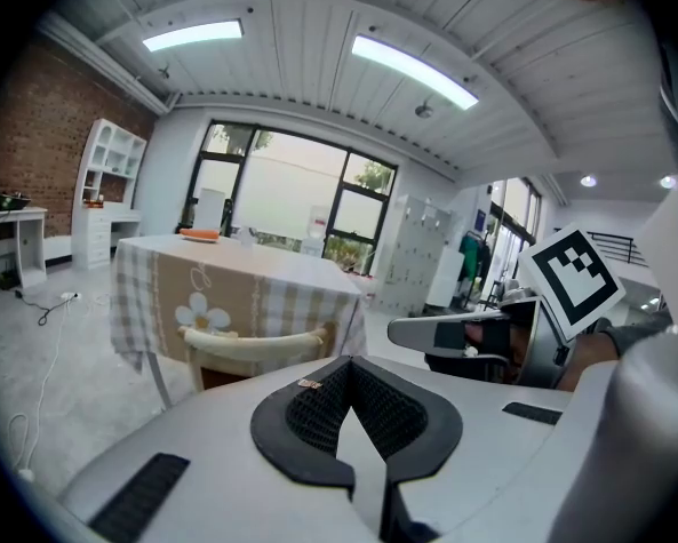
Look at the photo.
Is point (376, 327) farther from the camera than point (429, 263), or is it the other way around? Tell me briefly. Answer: Point (429, 263), I'd say.
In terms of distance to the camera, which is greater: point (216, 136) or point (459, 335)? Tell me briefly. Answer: My answer is point (216, 136).
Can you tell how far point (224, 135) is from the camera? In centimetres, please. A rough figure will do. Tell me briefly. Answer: Depth: 233 centimeters.
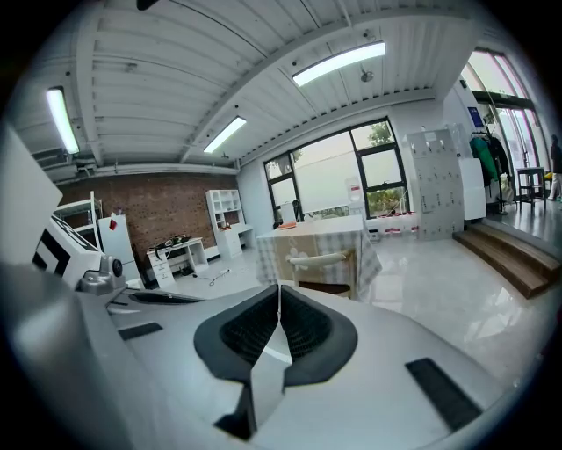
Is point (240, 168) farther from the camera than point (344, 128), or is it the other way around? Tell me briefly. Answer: Point (240, 168), I'd say.
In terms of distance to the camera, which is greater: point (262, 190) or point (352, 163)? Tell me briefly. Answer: My answer is point (262, 190).
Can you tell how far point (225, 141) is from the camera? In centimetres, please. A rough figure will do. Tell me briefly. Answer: Depth: 284 centimeters.
